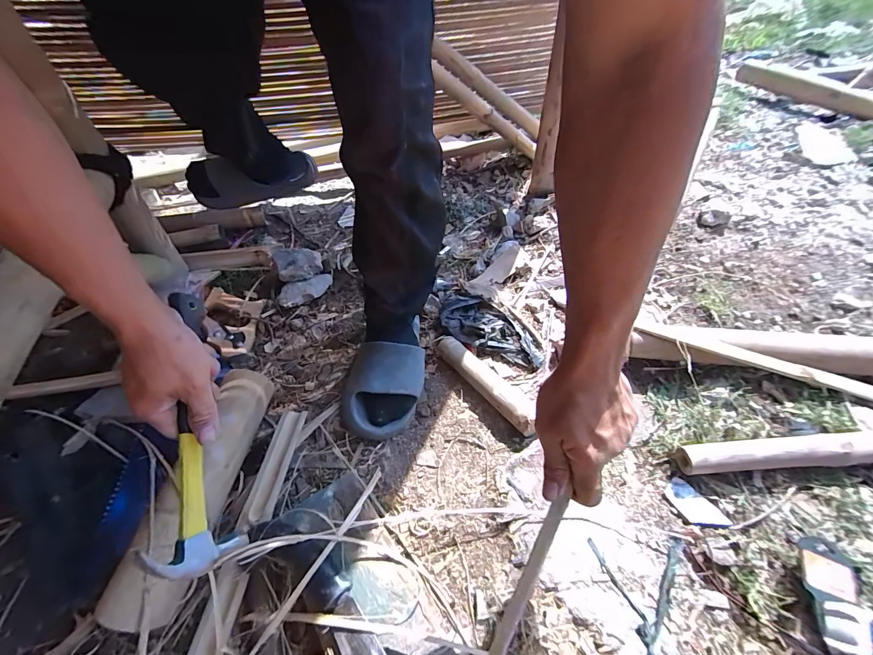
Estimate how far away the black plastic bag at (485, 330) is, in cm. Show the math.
Opposite edges: (438, 315), (544, 357)
Physical span ≈ 20.9 cm
Apparent span = sqrt((544 - 438)^2 + (357 - 315)^2) = 114 px
Focal length ≈ 370 px
Depth = focal length * physical span / apparent span = 370 * 20.9 / 114 = 67.8 cm
